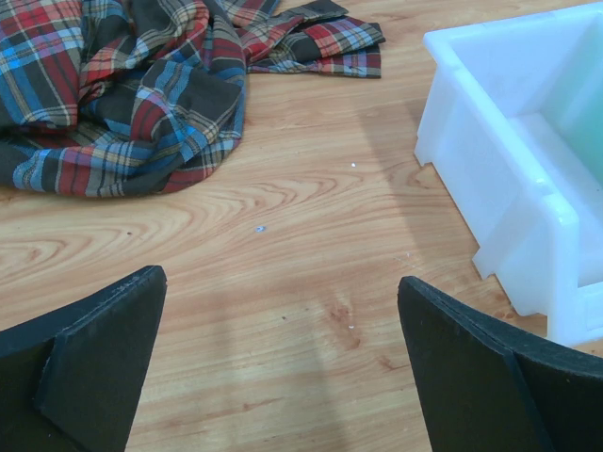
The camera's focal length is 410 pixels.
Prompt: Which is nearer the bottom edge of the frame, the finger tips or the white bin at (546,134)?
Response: the finger tips

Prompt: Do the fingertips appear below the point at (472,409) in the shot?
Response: no

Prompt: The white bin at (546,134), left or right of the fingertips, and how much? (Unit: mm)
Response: right: 191 mm

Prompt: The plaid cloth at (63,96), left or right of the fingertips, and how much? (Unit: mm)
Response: left: 154 mm

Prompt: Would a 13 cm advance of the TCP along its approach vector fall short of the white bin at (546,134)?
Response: yes

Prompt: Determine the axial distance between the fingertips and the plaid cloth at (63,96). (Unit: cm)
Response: 16.5 cm

